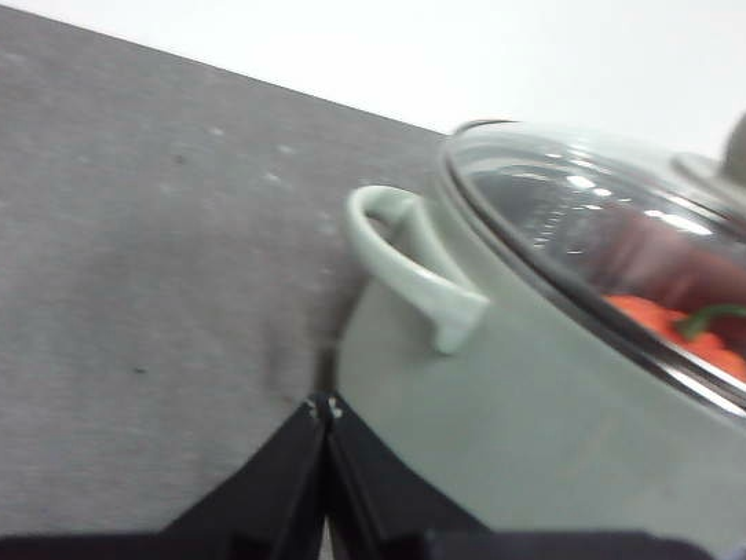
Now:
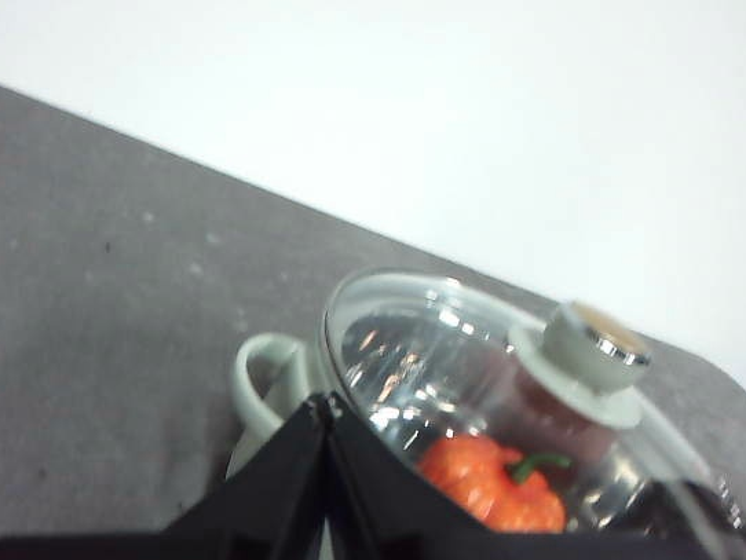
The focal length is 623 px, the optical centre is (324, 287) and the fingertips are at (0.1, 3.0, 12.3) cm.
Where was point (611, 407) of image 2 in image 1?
out of view
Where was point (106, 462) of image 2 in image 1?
[205, 359]
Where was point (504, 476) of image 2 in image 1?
[674, 334]
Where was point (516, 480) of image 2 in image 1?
[689, 338]
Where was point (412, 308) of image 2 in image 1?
[533, 171]
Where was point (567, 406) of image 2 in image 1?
out of view
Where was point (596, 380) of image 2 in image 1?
out of view
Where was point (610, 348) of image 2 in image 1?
out of view
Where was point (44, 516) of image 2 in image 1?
[146, 412]
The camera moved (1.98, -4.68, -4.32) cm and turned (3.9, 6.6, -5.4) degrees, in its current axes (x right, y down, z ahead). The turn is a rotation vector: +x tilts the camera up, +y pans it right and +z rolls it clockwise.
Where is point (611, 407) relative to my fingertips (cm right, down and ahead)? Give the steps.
Same point in image 1: out of view, so can't triangulate
Depth ≈ 27.7 cm
Right of the camera = (x − centre x) × depth ÷ focal length = (611 − 324) × 27.7 ÷ 623 = 12.8 cm
Down from the camera = (y − centre y) × depth ÷ focal length = (407 − 287) × 27.7 ÷ 623 = 5.3 cm
Offset = (right, down, depth) − fingertips = (12.8, 5.3, 27.7) − (0.1, 3.0, 12.3) = (12.7, 2.3, 15.4) cm
Would closing now pinch that exact spot? no
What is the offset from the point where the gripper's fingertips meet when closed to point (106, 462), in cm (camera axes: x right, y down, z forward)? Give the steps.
Same point in image 1: (205, 359)
Lens distortion: small
With the camera's turn undone = (205, 359) rotated by (-3.9, -6.6, 5.4) degrees = (118, 390)
Shift in y = 390 − 462 = -72 px
Pixels from centre = 390 − 287 = 103 px
Depth = (focal length × move down − pixels from centre × move ahead) ÷ shift = (623 × (-4.68) − 103 × (-4.32)) ÷ (-72) = (-2915.64 − (-444.96)) ÷ (-72) = -2470.68 ÷ (-72) = 34.3 cm
Right of the camera ≈ -11.9 cm
Down from the camera ≈ 9.6 cm
Offset = (right, down, depth) − fingertips = (-11.9, 9.6, 34.3) − (0.1, 3.0, 12.3) = (-12.0, 6.6, 22.0) cm
Would closing now pinch that exact spot? no
